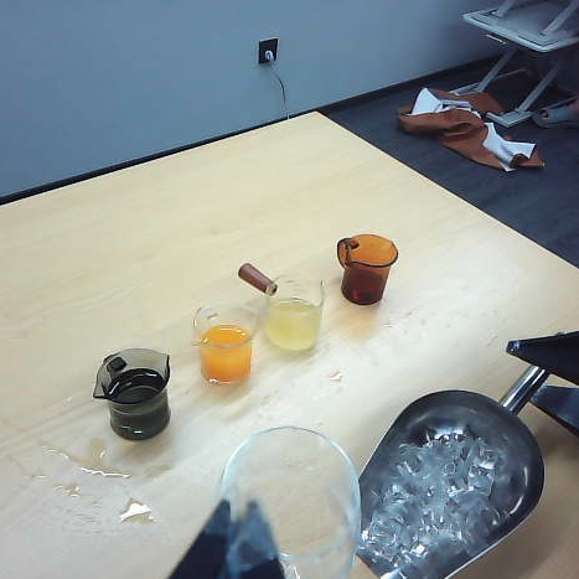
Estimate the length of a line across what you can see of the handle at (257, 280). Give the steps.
Real size: about 4.8 cm
Endpoints: (240, 266), (273, 293)
Size in pixels = sqrt((273 - 240)^2 + (293 - 266)^2) = 43 px
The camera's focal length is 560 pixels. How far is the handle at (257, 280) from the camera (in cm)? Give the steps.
Distance = focal length * real size / size in pixels = 560 * 4.8 / 43 = 62.5 cm
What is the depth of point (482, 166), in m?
2.542
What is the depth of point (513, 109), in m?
3.054
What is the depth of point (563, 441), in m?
0.532
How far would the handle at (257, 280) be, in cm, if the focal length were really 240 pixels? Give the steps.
Distance = focal length * real size / size in pixels = 240 * 4.8 / 43 = 26.8 cm
